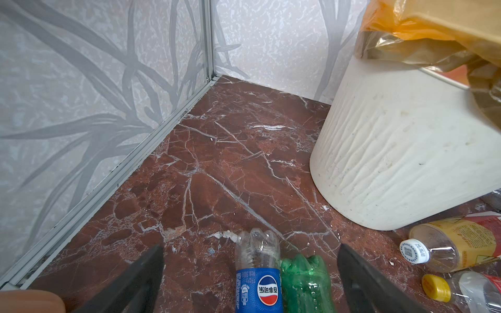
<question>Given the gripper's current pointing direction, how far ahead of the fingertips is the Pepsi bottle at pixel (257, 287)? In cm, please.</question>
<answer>~5.5 centimeters</answer>
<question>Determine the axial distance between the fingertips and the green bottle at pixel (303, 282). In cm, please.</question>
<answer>~6.4 centimeters</answer>
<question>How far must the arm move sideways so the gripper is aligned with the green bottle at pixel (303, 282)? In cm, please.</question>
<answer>6.8 centimeters right</answer>
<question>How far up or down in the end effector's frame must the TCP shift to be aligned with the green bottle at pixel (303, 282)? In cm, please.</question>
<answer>13.6 centimeters down</answer>
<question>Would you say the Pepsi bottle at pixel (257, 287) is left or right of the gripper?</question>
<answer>Right</answer>
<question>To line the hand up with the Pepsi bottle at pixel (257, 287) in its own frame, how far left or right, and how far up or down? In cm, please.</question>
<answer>1.1 centimeters right and 12.7 centimeters down</answer>
